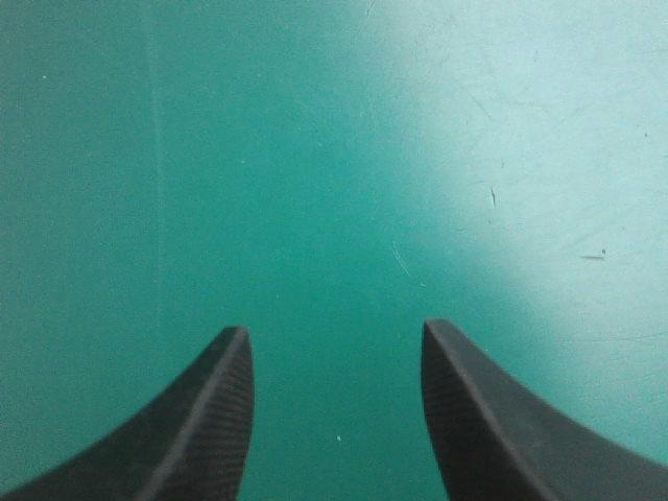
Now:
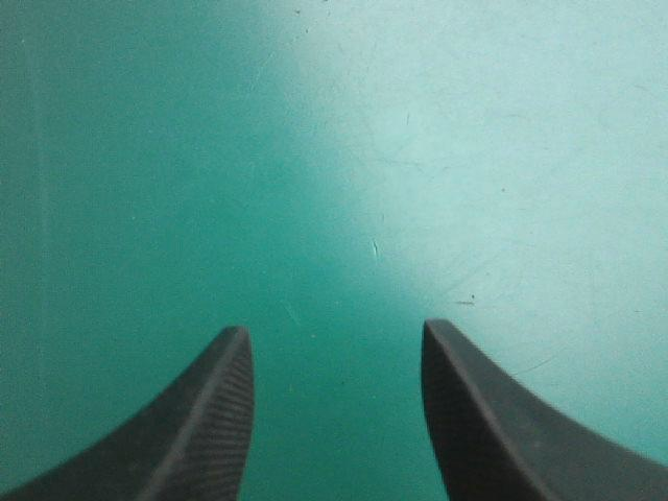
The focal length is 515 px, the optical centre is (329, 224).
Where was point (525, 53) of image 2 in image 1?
out of view
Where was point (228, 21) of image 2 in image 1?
out of view
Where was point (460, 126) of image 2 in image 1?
[598, 63]
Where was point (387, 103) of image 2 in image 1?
[513, 38]
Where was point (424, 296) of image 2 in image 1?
[546, 249]
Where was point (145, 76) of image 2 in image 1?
[254, 17]
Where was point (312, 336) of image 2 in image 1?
[421, 286]
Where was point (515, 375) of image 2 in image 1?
[648, 337]
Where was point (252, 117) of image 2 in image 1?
[362, 57]
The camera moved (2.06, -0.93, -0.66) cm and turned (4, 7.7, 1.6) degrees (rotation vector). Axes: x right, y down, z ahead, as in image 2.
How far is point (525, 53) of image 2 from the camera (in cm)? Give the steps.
Match in image 1: out of view, so can't triangulate
Depth ≈ 26.3 cm
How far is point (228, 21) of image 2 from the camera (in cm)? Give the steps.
Match in image 1: out of view, so can't triangulate
Depth ≈ 29.0 cm
